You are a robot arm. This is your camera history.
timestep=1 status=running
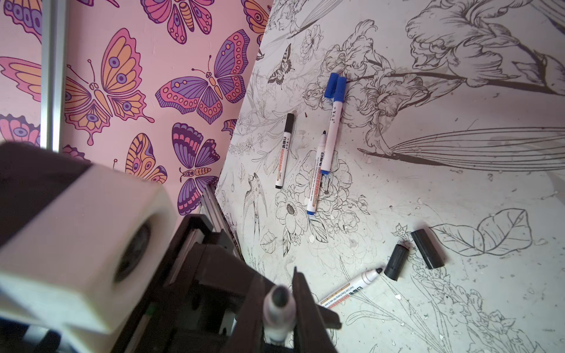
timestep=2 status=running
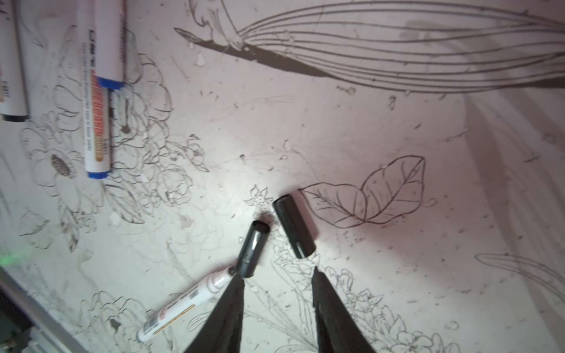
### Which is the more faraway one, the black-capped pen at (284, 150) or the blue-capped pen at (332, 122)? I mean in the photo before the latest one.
The black-capped pen.

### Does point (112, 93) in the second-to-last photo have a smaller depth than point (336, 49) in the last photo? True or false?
False.

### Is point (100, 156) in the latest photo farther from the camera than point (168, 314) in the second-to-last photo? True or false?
True.

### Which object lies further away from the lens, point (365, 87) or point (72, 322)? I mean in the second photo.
Point (72, 322).

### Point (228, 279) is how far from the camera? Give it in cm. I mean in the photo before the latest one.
10.7 cm.

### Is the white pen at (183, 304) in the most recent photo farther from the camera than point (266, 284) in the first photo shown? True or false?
True.

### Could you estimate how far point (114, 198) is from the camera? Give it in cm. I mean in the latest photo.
16.4 cm.

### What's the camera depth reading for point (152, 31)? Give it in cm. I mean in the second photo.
12.5 cm.

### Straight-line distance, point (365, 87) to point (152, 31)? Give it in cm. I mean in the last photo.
13.2 cm.

